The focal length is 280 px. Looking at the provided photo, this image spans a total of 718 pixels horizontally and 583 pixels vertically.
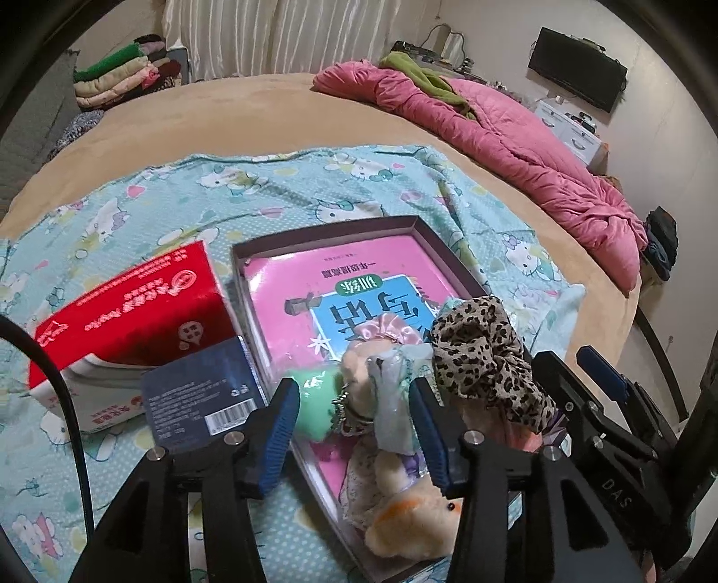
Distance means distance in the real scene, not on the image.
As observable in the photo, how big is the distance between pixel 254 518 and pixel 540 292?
422 mm

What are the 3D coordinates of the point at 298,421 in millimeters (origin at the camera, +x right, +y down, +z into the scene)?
(-36, 67, 159)

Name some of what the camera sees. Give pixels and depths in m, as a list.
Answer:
- red tissue box (130, 310): 0.127 m
- tray (360, 270): 0.285 m
- small wrapped pack (395, 404): 0.130 m

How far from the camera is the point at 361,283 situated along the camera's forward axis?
0.28m

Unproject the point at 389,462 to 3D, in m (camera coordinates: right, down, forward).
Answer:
(0.019, 0.084, 0.139)

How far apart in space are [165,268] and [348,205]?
0.27 meters

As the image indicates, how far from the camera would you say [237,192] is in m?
0.34

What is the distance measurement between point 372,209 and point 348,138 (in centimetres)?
29.0

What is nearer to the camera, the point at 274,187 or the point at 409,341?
the point at 409,341

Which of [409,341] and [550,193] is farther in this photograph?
[550,193]

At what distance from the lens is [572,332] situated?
30.7 centimetres

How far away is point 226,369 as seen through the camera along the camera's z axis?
5.54 inches

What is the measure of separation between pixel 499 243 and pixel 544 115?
6.219ft

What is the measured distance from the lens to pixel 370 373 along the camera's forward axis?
5.53 inches

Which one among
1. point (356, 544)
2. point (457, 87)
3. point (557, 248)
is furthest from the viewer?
point (457, 87)

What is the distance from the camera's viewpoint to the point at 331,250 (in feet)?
0.95

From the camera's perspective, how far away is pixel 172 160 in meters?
0.37

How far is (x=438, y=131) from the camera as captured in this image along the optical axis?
655 mm
